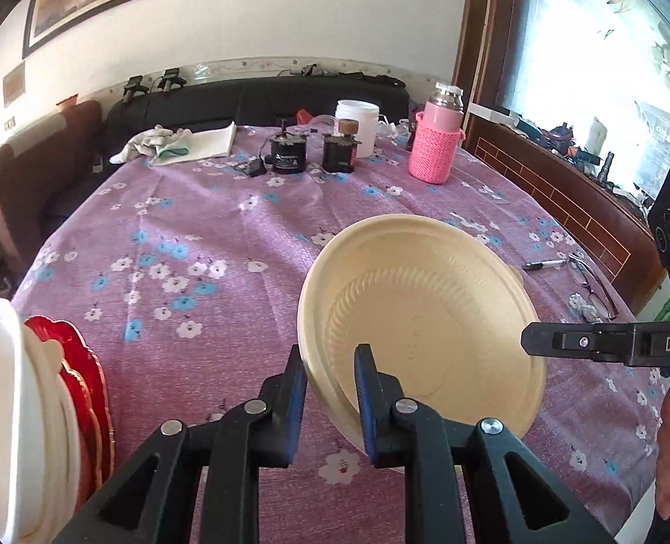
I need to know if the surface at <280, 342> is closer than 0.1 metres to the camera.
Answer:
No.
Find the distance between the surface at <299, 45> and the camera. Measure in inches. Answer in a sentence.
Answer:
The estimated depth of the surface at <299, 45> from the camera is 48.7 inches.
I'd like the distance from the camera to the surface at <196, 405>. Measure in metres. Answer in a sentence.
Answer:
The camera sees the surface at <196, 405> at a depth of 0.155 metres.
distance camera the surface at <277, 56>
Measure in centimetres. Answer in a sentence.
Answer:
In camera coordinates, the surface at <277, 56> has a depth of 125.6 centimetres.
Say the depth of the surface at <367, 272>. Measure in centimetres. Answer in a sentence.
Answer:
The depth of the surface at <367, 272> is 16.6 centimetres.
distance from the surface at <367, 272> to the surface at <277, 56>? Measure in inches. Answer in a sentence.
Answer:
The surface at <277, 56> lies at a distance from the surface at <367, 272> of about 67.3 inches.
